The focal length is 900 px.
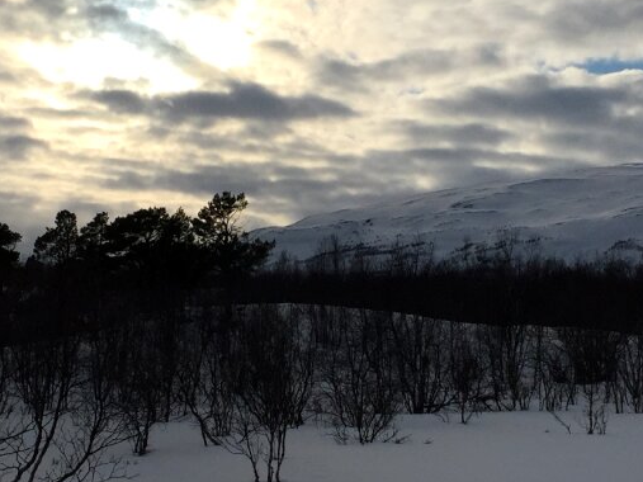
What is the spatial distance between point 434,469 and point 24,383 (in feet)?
32.3

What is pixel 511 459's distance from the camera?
2086 centimetres

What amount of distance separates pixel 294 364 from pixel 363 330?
6.41 meters

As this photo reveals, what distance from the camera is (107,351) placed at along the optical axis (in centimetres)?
2712

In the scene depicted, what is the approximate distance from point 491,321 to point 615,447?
76.8 ft

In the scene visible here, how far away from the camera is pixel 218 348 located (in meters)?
37.0

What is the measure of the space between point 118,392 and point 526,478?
48.1ft

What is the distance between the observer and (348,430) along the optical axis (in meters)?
28.8

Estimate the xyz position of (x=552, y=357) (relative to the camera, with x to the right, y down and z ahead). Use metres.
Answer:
(10.40, 5.25, 39.80)

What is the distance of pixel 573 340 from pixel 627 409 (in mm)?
4837

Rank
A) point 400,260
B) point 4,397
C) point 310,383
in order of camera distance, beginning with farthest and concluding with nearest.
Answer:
point 400,260 → point 310,383 → point 4,397

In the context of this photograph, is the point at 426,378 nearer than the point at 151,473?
No

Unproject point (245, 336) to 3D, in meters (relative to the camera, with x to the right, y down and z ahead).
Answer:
(-2.81, 3.58, 33.38)

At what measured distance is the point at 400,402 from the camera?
119ft

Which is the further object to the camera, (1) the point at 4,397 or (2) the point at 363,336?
(2) the point at 363,336

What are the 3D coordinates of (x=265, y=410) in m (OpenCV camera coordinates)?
(-1.17, 3.58, 18.89)

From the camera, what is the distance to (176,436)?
94.9ft

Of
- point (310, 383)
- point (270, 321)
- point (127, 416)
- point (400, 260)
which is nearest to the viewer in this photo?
point (127, 416)

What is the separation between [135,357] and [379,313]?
14989mm

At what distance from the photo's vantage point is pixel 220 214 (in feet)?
173

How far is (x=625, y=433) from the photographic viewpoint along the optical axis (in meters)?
26.1

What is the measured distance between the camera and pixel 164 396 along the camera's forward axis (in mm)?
32274

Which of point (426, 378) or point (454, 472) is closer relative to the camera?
point (454, 472)
